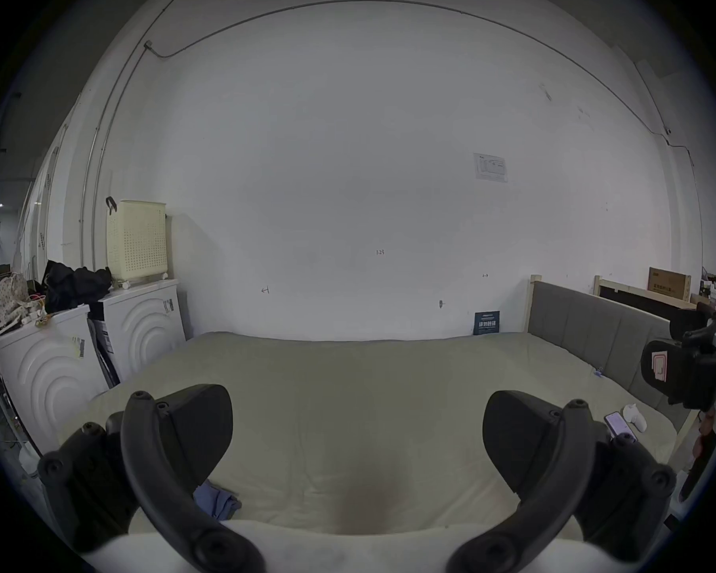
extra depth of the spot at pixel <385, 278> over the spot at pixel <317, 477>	31 inches
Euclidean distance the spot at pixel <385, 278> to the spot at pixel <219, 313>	41 inches
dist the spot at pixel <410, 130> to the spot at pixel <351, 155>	14 inches
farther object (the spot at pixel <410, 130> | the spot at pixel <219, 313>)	The spot at pixel <219, 313>
